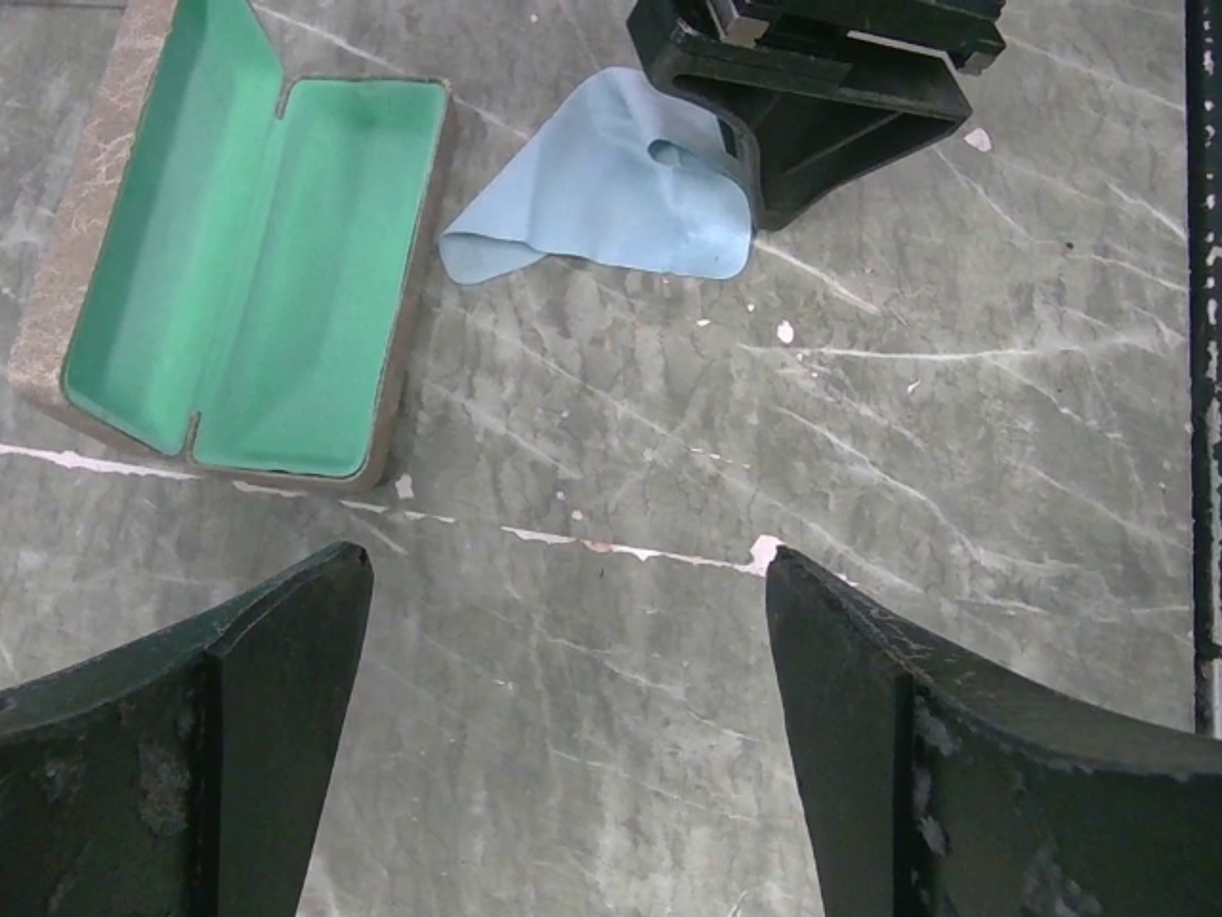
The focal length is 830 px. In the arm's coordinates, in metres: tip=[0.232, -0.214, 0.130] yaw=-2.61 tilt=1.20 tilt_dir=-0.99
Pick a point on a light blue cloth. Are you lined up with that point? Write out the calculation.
Light blue cloth: pixel (619, 191)
Going straight down, the gripper lands at: (620, 634)
Error right in the picture ≈ 0.000 m
Error up in the picture ≈ 0.158 m
Picture right, in the arm's axes = (cos(yaw), sin(yaw)) = (cos(-2.61), sin(-2.61)) = (-0.862, -0.507)
Picture up, in the arm's axes = (-sin(yaw), cos(yaw)) = (0.507, -0.862)
Move = error right × picture right + error up × picture up = 0.000 × (-0.862, -0.507) + 0.158 × (0.507, -0.862) = (0.080, -0.136) m
New position = tip + move = (0.232, -0.214) + (0.080, -0.136) = (0.312, -0.350) m
Distance to move = √(0.080² + (-0.136)²) = 0.158 m
Lined up (within 0.02 m)? 0.158 ≥ 0.02, so no
